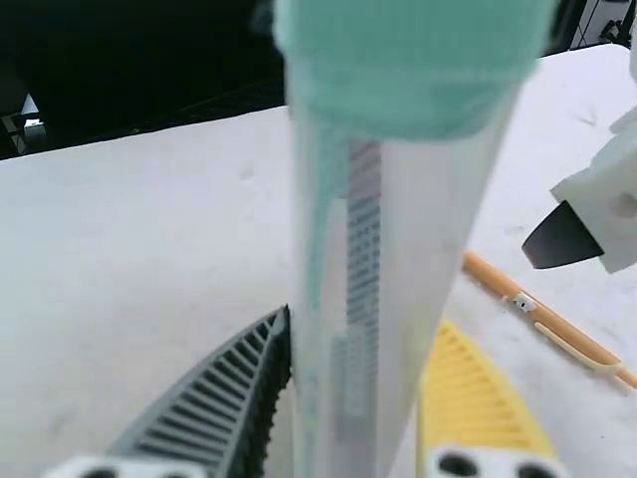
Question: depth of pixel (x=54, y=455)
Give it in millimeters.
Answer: It's about 230 millimeters away.

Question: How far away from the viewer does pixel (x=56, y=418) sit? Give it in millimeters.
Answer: It's 245 millimeters away.

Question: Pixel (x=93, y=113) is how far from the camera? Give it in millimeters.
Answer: I'd say 686 millimeters.

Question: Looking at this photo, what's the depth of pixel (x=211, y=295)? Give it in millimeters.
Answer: Close to 309 millimeters.

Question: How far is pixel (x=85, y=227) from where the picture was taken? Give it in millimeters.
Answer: Close to 365 millimeters.

